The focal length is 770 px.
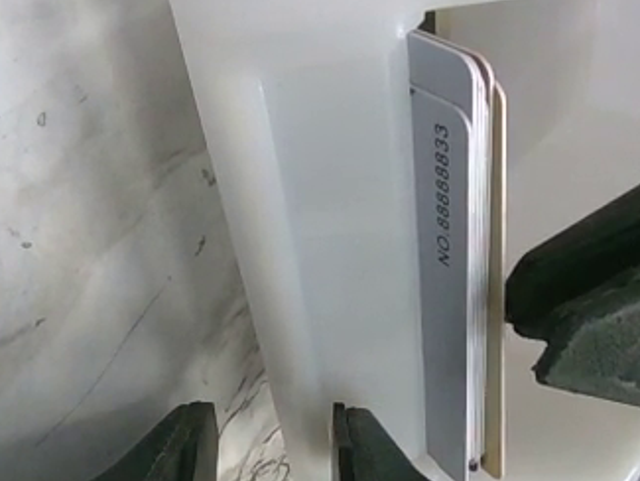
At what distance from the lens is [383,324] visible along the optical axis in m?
0.137

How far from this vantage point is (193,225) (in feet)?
0.472

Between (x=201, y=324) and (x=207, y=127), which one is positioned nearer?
(x=207, y=127)

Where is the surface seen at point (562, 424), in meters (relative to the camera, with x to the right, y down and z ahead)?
(0.053, 0.040, 0.166)

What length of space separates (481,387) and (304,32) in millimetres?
75

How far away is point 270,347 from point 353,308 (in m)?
0.017

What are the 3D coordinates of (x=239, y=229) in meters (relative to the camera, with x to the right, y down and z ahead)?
(-0.013, -0.002, 0.127)

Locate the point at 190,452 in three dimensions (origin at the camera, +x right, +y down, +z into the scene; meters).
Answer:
(-0.019, 0.032, 0.113)

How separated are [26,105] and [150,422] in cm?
6.7

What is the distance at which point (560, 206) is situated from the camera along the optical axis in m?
0.203

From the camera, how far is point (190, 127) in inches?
5.38

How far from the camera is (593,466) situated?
16.0 centimetres

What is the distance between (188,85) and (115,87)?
0.65 inches

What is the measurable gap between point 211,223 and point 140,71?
0.035 metres

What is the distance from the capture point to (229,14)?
0.349 ft

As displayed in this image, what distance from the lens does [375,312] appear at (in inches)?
5.33

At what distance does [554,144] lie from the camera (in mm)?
225

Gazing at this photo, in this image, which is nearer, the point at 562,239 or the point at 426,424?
the point at 562,239

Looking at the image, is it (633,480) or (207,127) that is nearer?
(207,127)

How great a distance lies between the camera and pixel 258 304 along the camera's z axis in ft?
0.442

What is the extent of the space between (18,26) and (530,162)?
0.152 meters
